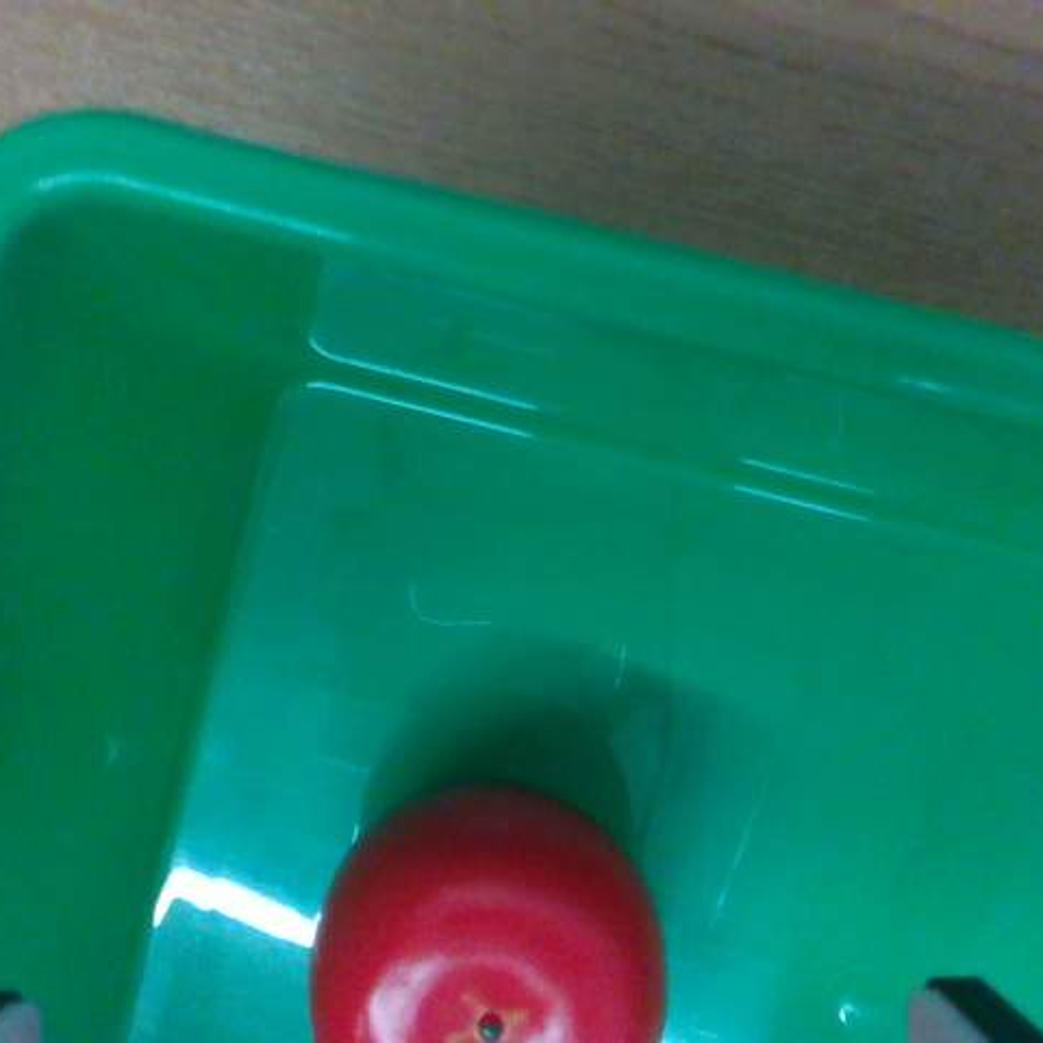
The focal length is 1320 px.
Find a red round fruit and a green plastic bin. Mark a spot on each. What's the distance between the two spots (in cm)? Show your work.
Red round fruit: pixel (485, 918), depth ≈ 25.8 cm
Green plastic bin: pixel (287, 472), depth ≈ 31.5 cm
Offset across the image ≈ 10.1 cm
Depth offset = 31.5 − 25.8 = 5.7 cm
Straight-line distance = √(offset across the image² + depth offset²) = √(10.1² + 5.7²) = 11.6 cm
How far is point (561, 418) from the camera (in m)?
0.306
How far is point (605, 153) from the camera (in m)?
0.307
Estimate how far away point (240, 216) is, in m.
0.175
